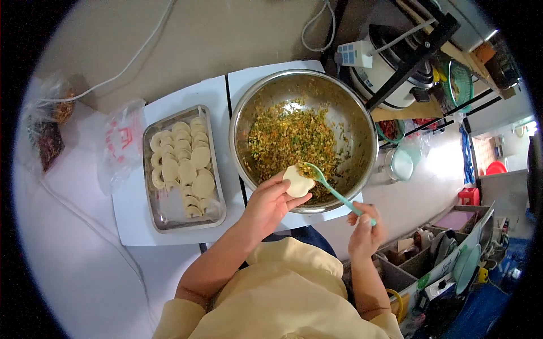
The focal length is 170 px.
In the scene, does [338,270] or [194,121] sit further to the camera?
[194,121]

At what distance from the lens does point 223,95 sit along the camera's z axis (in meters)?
0.498

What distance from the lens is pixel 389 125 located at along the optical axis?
83.5 cm

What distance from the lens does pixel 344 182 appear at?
1.393 feet

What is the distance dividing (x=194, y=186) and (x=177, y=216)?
0.124 metres

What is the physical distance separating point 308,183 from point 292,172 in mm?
37

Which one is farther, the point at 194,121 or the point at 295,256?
the point at 194,121

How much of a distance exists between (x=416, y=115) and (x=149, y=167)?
93.4 cm

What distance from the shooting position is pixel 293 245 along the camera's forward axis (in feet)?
1.251

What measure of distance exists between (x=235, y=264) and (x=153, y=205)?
351 mm

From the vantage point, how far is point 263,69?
0.517 metres

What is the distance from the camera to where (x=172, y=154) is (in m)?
0.460

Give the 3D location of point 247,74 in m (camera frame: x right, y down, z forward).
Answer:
(-0.098, -0.341, 0.511)

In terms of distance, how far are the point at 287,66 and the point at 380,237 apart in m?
1.354

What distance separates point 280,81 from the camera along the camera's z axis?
40.1 centimetres

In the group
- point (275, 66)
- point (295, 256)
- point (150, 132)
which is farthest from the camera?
point (275, 66)

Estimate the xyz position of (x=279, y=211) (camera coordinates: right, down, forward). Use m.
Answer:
(0.006, 0.066, 0.307)

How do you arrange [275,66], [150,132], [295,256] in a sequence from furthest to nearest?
[275,66] → [150,132] → [295,256]

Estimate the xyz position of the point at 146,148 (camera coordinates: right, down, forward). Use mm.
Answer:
(-422, -86, 443)

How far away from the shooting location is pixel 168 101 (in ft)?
1.597

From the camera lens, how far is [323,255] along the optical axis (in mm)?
386

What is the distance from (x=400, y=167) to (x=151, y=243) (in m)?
1.651
